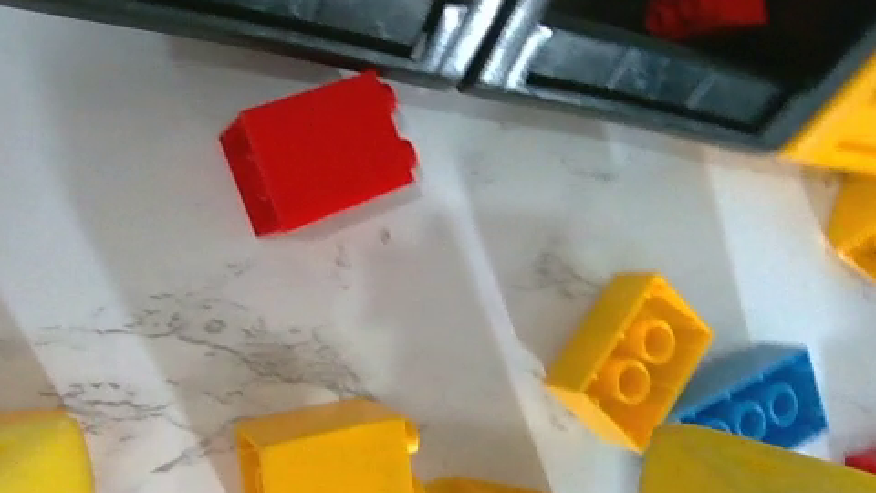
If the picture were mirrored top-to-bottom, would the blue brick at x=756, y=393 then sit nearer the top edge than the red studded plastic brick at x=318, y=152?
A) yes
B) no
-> A) yes
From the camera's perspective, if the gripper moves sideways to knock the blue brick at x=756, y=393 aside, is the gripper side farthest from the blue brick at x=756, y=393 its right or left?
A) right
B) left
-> B) left
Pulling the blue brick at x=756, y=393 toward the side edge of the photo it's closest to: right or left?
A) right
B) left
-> A) right
